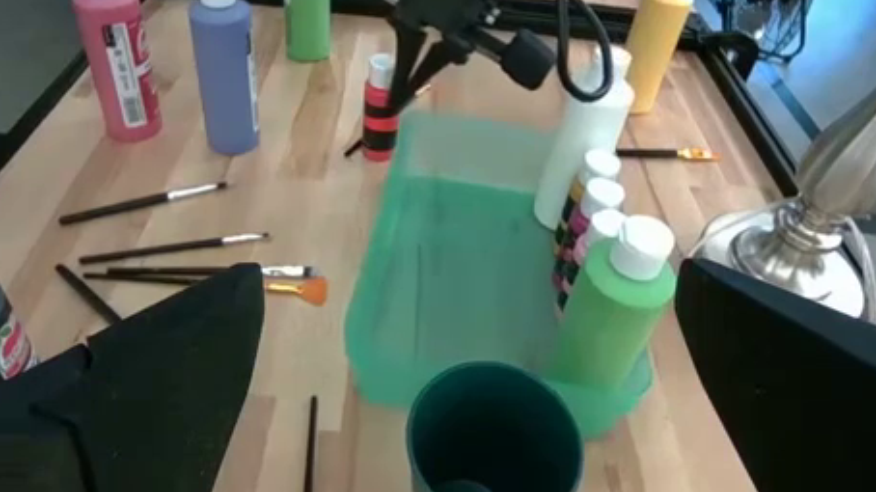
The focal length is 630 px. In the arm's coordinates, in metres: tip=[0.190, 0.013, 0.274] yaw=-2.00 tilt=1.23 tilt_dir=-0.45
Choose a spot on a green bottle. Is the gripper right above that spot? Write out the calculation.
Green bottle: pixel (614, 303)
Going straight down, the gripper lands: below the image
Offset right in the image ≈ 0.097 m
Offset up in the image ≈ 0.137 m
Image right, in the arm's axes = (cos(yaw), sin(yaw)) = (cos(-2.00), sin(-2.00)) = (-0.416, -0.909)
Image up, in the arm's axes = (-sin(yaw), cos(yaw)) = (0.909, -0.416)
Move = offset right * image right + offset up * image up = 0.097 * (-0.416, -0.909) + 0.137 * (0.909, -0.416) = (0.084, -0.145) m
New position = tip + move = (0.190, 0.013) + (0.084, -0.145) = (0.274, -0.132) m
Length of the move = sqrt(0.084^2 + (-0.145)^2) = 0.168 m
Lined up (within 0.02 m)? 0.168 >= 0.02, so no
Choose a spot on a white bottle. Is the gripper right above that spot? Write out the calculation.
White bottle: pixel (579, 134)
Going straight down, the gripper lands: below the image
Offset right in the image ≈ 0.117 m
Offset up in the image ≈ 0.317 m
Image right, in the arm's axes = (cos(yaw), sin(yaw)) = (cos(-2.00), sin(-2.00)) = (-0.416, -0.909)
Image up, in the arm's axes = (-sin(yaw), cos(yaw)) = (0.909, -0.416)
Move = offset right * image right + offset up * image up = 0.117 * (-0.416, -0.909) + 0.317 * (0.909, -0.416) = (0.239, -0.238) m
New position = tip + move = (0.190, 0.013) + (0.239, -0.238) = (0.429, -0.225) m
Length of the move = sqrt(0.239^2 + (-0.238)^2) = 0.337 m
Lined up (within 0.02 m)? 0.337 >= 0.02, so no
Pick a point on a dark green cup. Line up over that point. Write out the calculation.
Dark green cup: pixel (491, 446)
Going straight down, the gripper lands: below the image
Offset right in the image ≈ 0.041 m
Offset up in the image ≈ 0.101 m
Image right, in the arm's axes = (cos(yaw), sin(yaw)) = (cos(-2.00), sin(-2.00)) = (-0.416, -0.909)
Image up, in the arm's axes = (-sin(yaw), cos(yaw)) = (0.909, -0.416)
Move = offset right * image right + offset up * image up = 0.041 * (-0.416, -0.909) + 0.101 * (0.909, -0.416) = (0.075, -0.079) m
New position = tip + move = (0.190, 0.013) + (0.075, -0.079) = (0.265, -0.066) m
Length of the move = sqrt(0.075^2 + (-0.079)^2) = 0.109 m
Already lined up (within 0.02 m)? 0.109 >= 0.02, so no
